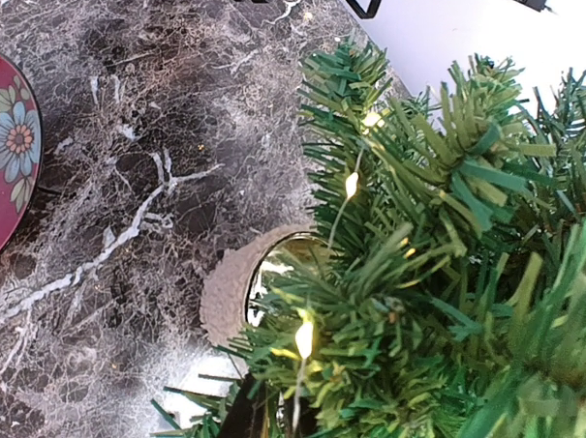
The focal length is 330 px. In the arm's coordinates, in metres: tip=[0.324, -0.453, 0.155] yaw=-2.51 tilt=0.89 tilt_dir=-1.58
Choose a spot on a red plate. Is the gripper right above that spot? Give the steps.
Red plate: pixel (3, 121)
Spot straight below the gripper: (275, 383)
Gap right in the picture ≈ -0.114 m
Gap up in the picture ≈ 0.122 m
Picture right, in the arm's axes = (cos(yaw), sin(yaw)) = (cos(-2.51), sin(-2.51)) = (-0.807, -0.590)
Picture up, in the arm's axes = (-sin(yaw), cos(yaw)) = (0.590, -0.807)
Move = gap right × picture right + gap up × picture up = -0.114 × (-0.807, -0.590) + 0.122 × (0.590, -0.807) = (0.164, -0.031) m
Goal = tip + move = (0.324, -0.453) + (0.164, -0.031) = (0.488, -0.484) m
Distance to move = √(0.164² + (-0.031)²) = 0.167 m
Lined up (within 0.02 m)? 0.167 ≥ 0.02, so no
